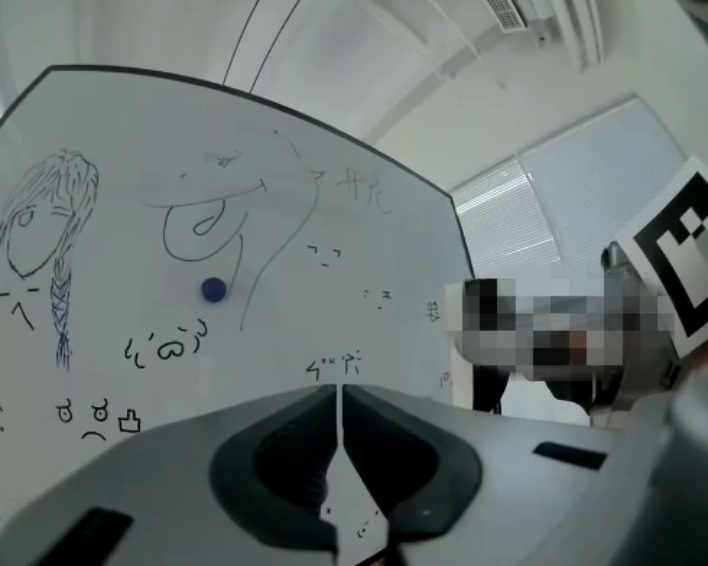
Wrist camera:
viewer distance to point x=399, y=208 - 519 millimeters
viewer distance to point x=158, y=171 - 216 millimeters
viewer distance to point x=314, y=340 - 298 millimeters
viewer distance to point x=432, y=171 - 2030 millimeters
